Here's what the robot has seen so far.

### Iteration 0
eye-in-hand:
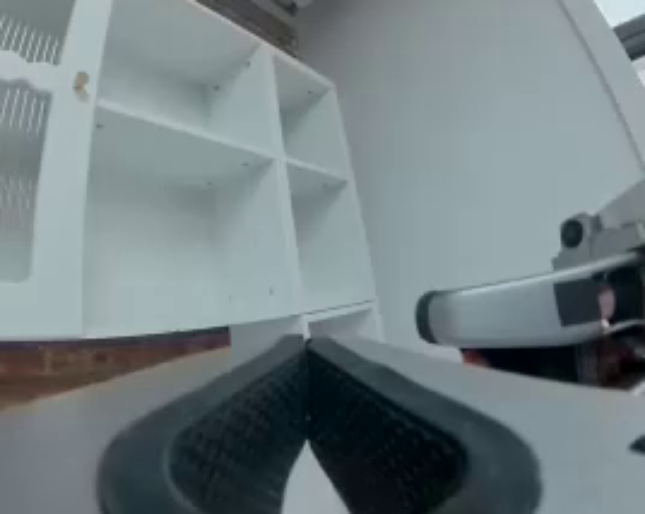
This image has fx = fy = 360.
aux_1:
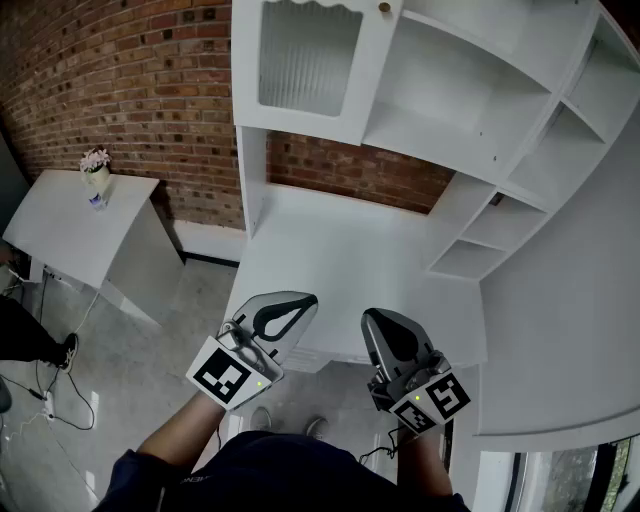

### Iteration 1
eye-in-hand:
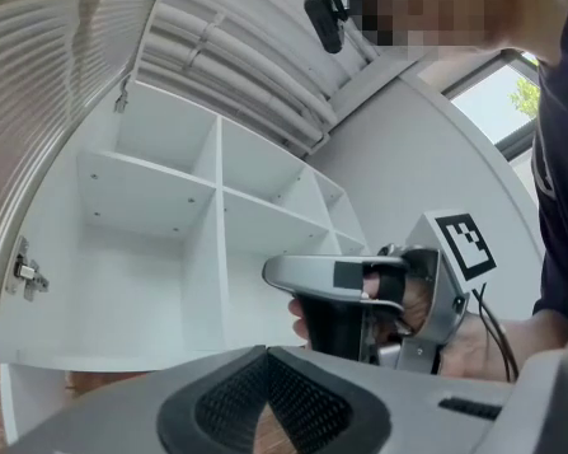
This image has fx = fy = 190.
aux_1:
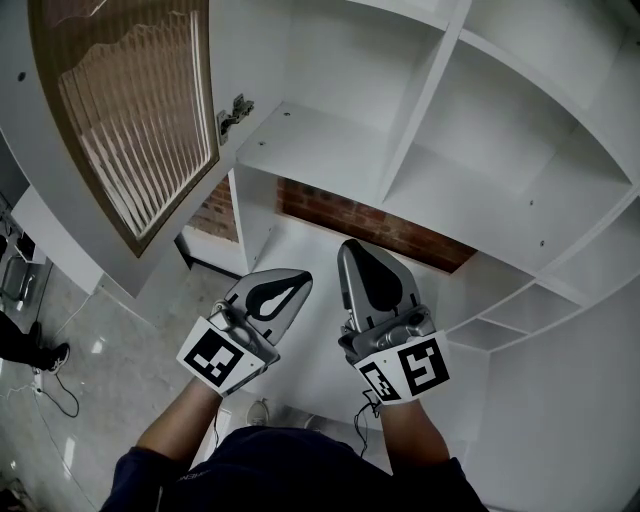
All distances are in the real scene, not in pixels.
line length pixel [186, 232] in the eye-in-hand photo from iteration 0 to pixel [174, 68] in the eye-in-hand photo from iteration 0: 421 millimetres.
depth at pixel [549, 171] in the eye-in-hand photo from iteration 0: 965 millimetres.
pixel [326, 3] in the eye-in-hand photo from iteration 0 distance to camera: 1413 millimetres.
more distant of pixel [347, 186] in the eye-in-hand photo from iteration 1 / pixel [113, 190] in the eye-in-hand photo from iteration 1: Pixel [347, 186] in the eye-in-hand photo from iteration 1.
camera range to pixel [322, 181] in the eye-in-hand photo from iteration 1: 878 millimetres.
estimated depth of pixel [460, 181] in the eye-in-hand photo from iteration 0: 1119 millimetres.
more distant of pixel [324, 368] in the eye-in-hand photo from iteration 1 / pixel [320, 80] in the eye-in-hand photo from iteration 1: Pixel [320, 80] in the eye-in-hand photo from iteration 1.
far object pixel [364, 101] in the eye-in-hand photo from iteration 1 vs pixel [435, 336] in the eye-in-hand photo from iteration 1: Pixel [364, 101] in the eye-in-hand photo from iteration 1.
